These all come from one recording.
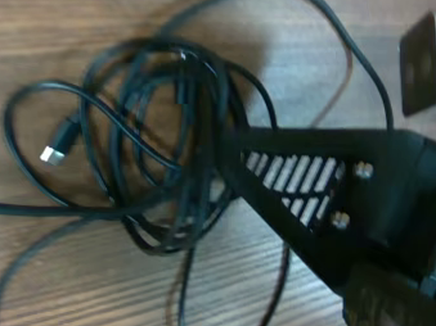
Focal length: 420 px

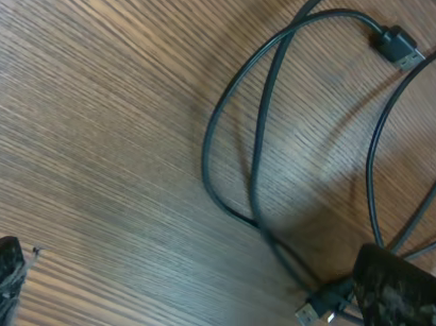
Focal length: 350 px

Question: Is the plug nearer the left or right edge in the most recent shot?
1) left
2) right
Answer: 2)

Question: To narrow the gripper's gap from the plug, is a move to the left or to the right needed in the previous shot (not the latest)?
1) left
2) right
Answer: 1)

